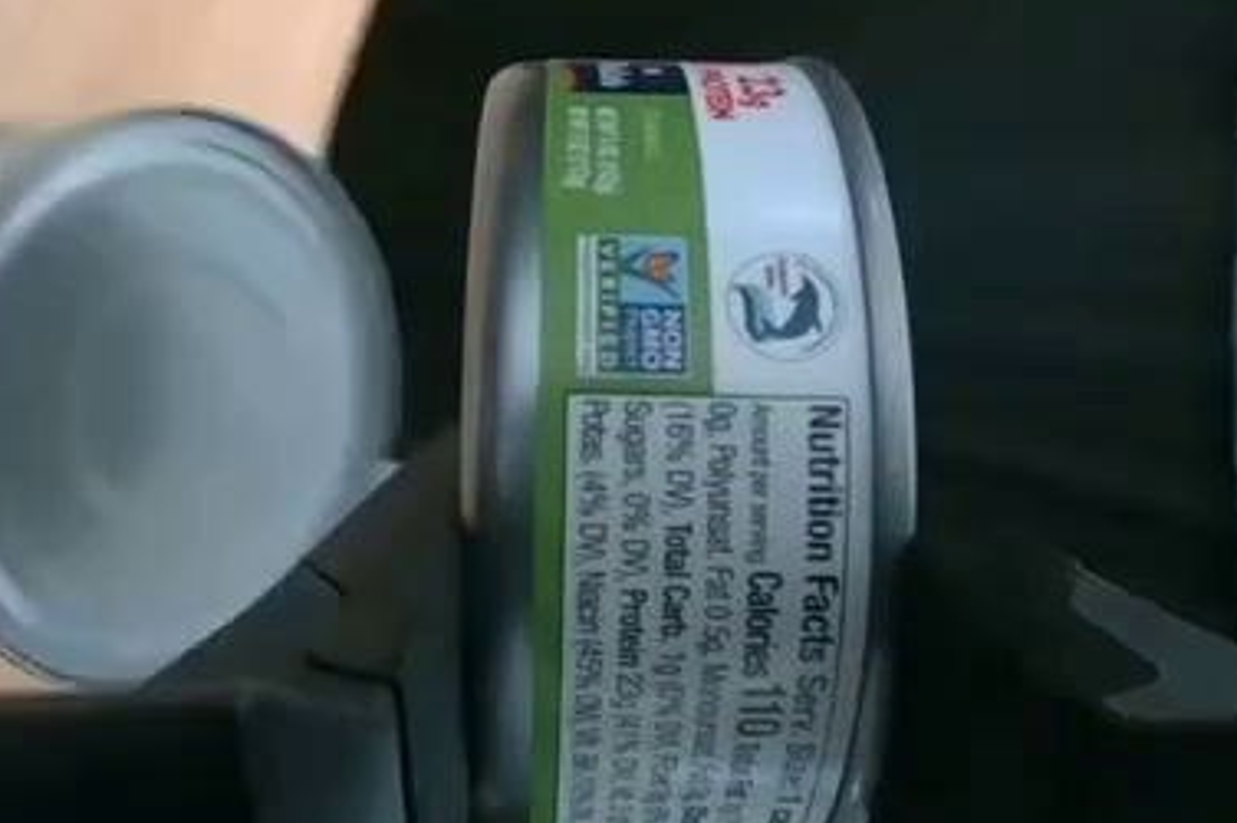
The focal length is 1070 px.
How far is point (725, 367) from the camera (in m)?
0.083
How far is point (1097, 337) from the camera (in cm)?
95.0
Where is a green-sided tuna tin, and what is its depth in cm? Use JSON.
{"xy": [57, 314], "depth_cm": 13.5}
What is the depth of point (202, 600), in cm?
15.7
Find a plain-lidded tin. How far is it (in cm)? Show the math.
Position in the image: (685, 337)
Opposite edges: (465, 460), (912, 460)
Apparent size = 912 - 465 = 447 px
True size ≈ 3.5 cm
Distance = focal length · true size / apparent size = 1070 · 3.5 / 447 = 8.4 cm
